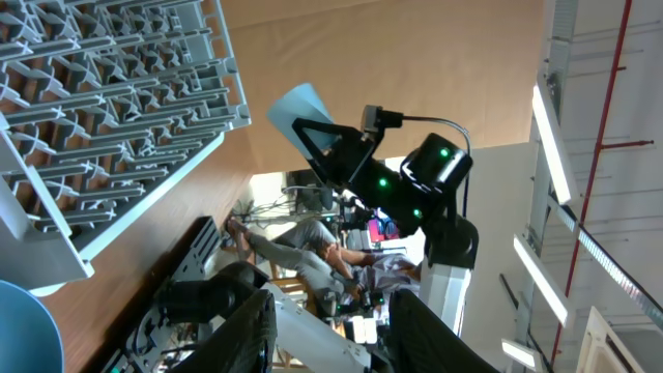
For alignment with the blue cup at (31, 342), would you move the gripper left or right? left
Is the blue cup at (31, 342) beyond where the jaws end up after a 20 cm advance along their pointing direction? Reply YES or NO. NO
